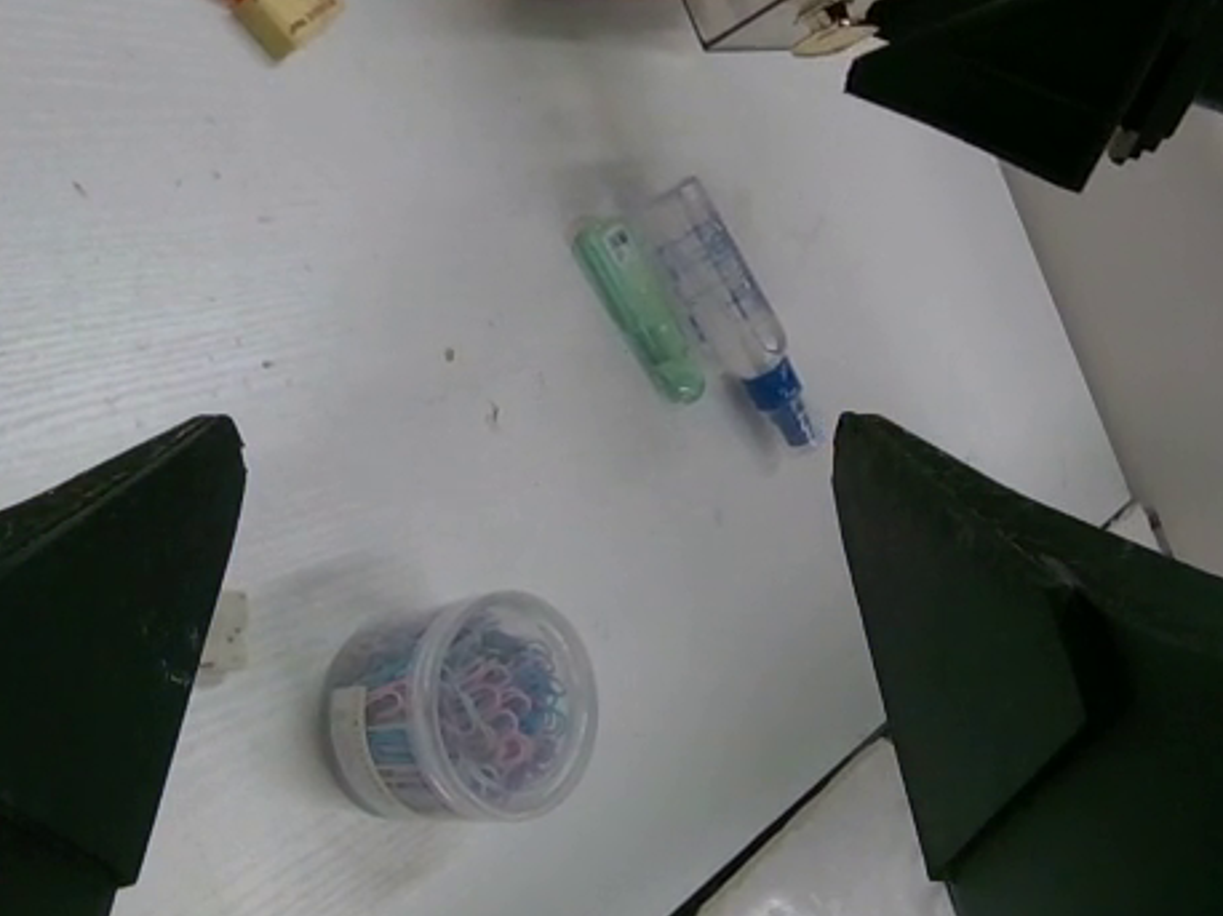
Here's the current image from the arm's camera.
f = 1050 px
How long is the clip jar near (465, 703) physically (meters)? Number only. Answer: 0.076
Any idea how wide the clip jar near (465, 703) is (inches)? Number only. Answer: 2.1
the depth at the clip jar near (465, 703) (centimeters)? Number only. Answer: 27.1
